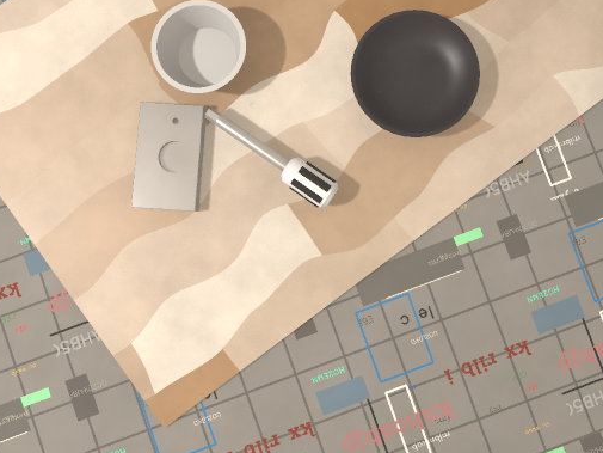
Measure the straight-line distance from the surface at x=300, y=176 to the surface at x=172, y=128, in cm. About 10.5 centimeters
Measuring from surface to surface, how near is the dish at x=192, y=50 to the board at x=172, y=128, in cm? About 1.1 centimeters
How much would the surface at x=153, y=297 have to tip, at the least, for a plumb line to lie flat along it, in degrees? About 90 deg
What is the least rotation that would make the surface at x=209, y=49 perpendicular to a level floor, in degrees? About 90 deg
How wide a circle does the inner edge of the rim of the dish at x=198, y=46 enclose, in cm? About 6.0 centimeters
